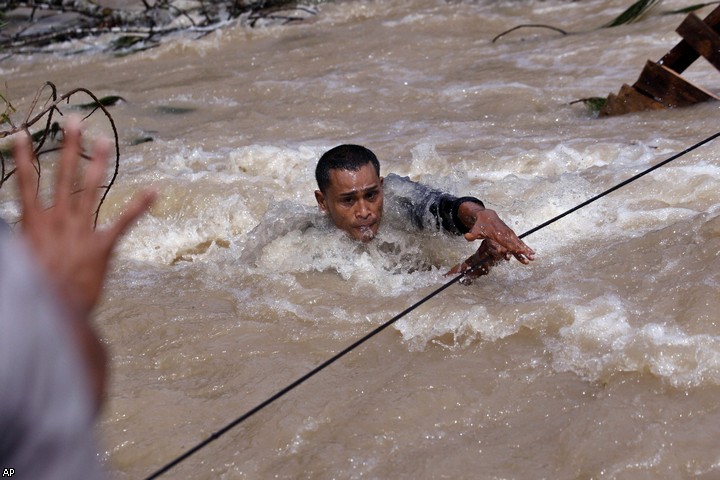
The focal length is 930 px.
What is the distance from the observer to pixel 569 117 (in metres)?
6.72

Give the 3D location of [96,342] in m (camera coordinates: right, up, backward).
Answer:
(-0.29, -0.11, -1.03)

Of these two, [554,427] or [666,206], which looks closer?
[554,427]

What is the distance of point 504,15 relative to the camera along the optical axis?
10.6 metres

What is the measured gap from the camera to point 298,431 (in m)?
2.97

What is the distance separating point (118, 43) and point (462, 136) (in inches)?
242

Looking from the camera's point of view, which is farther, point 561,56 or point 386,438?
point 561,56

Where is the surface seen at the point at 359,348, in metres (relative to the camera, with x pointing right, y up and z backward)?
(0.00, -0.41, -3.54)

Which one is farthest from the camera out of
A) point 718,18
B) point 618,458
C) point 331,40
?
point 331,40

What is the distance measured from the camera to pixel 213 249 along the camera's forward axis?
538 cm

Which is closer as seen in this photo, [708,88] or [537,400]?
[537,400]

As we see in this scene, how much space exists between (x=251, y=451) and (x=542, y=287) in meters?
1.53

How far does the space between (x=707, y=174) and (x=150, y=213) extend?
3331 millimetres

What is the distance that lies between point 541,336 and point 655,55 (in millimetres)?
5160

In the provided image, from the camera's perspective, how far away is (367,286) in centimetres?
429

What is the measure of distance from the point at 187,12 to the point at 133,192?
23.3 feet

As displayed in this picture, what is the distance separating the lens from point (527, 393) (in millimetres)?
3023

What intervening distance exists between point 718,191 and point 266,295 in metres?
2.31

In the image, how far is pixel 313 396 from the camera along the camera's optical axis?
3178mm

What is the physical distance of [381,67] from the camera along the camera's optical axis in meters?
9.00

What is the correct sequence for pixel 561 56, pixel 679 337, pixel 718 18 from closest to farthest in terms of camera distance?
pixel 679 337
pixel 718 18
pixel 561 56

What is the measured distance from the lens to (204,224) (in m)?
5.72

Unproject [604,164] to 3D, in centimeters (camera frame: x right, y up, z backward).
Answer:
(148, 46, -563)
